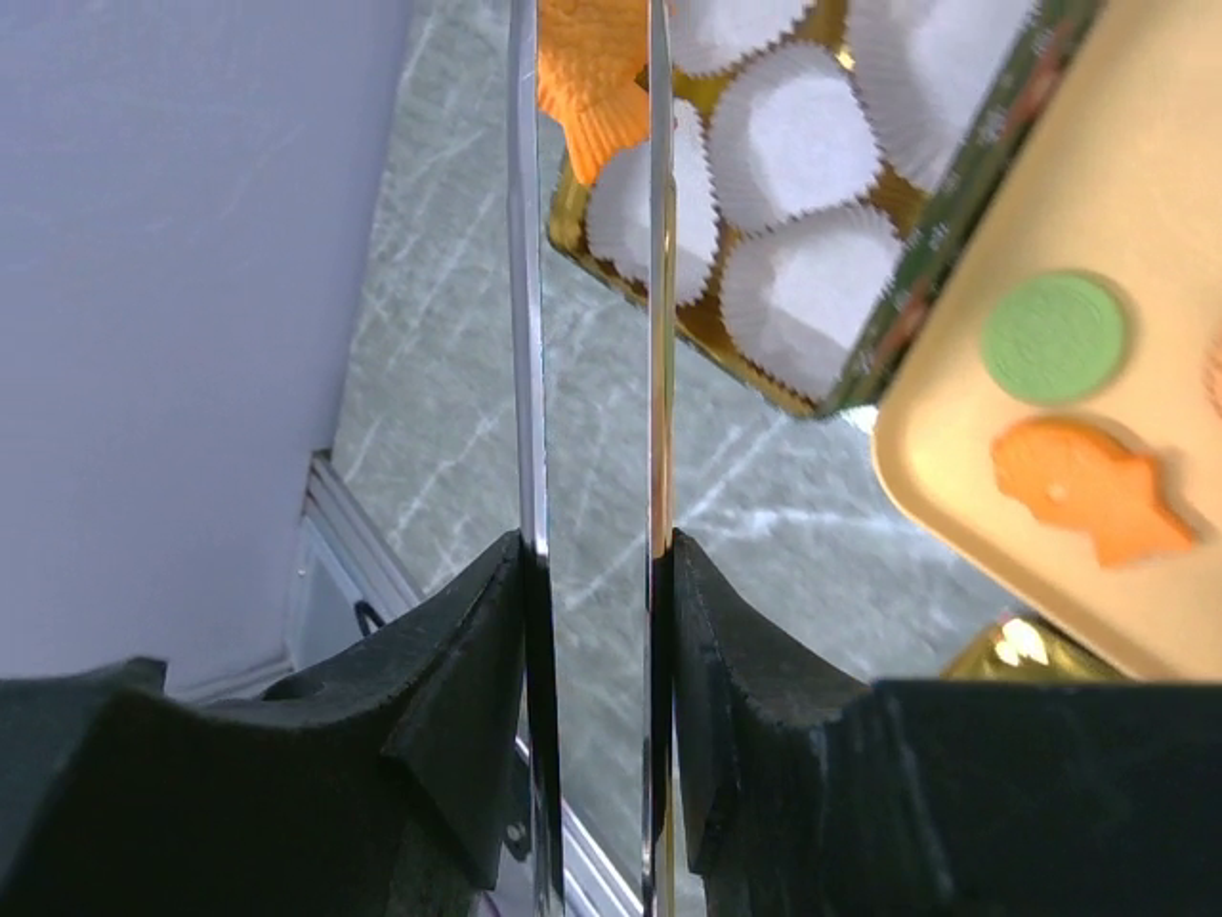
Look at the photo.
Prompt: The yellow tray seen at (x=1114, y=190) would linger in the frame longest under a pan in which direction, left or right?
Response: right

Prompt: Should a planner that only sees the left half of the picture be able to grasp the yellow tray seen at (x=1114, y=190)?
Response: no

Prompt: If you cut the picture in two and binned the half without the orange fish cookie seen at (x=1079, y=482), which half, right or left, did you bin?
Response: left

